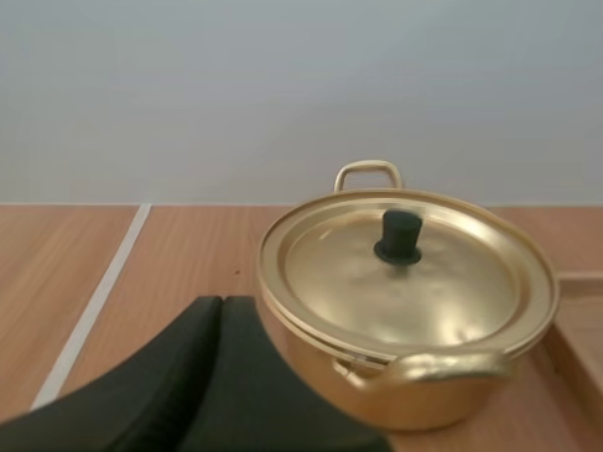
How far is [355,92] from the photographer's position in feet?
1.46

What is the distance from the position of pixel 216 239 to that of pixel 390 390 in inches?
10.23

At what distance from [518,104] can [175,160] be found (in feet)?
1.09

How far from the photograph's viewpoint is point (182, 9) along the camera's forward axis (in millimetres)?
399

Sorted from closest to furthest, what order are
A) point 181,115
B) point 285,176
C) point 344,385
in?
point 344,385
point 181,115
point 285,176

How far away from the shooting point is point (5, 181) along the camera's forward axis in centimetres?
48.1

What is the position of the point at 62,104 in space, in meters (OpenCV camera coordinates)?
(-0.228, -0.116, 0.440)

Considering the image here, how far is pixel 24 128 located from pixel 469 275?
0.42m

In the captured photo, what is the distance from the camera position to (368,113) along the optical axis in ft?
1.49

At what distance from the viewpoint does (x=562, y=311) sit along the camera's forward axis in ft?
1.16

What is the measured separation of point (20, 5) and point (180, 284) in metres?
0.28

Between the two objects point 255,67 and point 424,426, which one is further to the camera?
point 255,67

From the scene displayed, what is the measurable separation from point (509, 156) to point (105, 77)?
0.40 meters

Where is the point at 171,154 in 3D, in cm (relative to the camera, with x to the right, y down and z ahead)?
(-13.0, -7.2, 47.1)

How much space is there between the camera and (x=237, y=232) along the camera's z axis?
0.46 meters

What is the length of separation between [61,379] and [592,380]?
313mm

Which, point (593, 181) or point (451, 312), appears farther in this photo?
point (593, 181)

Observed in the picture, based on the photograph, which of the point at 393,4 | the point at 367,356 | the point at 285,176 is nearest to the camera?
the point at 367,356

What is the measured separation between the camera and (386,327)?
9.61 inches

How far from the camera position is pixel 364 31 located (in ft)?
1.36

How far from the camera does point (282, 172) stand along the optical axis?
48.6 cm

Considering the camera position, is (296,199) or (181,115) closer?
(181,115)

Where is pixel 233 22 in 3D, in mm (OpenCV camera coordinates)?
(-60, -177, 407)
